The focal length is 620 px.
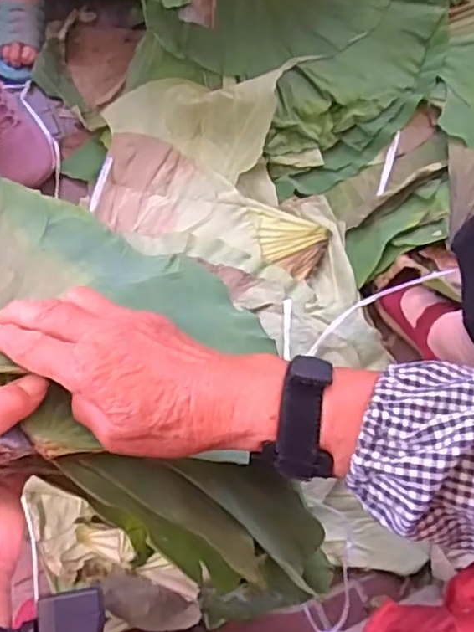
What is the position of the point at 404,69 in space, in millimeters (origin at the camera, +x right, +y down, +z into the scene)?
(236, -348, 862)

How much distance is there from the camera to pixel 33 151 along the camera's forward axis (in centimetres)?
85.0

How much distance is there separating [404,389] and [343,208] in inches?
21.39

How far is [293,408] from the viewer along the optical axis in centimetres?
31.1

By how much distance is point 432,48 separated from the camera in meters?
0.873

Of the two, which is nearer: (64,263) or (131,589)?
(64,263)

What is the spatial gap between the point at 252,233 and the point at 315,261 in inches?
3.45

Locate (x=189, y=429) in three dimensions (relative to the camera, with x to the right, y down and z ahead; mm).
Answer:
(-24, 58, 319)

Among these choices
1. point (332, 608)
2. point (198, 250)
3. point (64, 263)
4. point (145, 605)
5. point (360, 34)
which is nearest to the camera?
point (64, 263)

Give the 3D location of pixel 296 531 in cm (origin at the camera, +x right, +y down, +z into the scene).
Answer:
(4.5, 16.4, 48.1)

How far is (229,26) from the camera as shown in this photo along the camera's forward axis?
82.1 cm

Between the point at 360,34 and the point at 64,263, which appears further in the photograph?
the point at 360,34

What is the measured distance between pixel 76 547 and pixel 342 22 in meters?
0.787

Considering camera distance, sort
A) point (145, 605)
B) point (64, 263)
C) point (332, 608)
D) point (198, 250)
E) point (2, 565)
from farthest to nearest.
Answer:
point (198, 250) → point (332, 608) → point (145, 605) → point (64, 263) → point (2, 565)

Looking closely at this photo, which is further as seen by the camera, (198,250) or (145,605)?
(198,250)

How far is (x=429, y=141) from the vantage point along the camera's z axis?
82.9 cm

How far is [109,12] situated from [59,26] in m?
0.083

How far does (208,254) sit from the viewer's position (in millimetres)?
780

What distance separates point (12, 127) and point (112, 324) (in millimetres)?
610

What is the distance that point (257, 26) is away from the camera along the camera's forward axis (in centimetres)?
83.8

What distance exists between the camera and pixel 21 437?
13.36 inches

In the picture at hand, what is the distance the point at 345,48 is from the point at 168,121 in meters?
0.276

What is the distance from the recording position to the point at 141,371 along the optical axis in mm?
323
